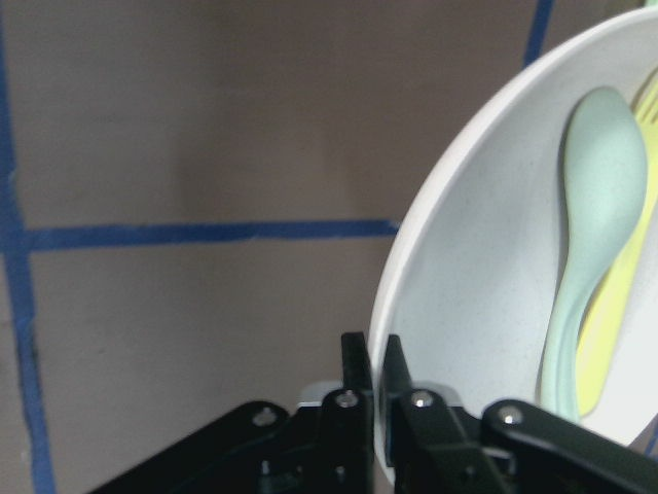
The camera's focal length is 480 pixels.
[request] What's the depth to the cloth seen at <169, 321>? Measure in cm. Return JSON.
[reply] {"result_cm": null}
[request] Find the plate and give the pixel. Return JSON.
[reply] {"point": [473, 258]}
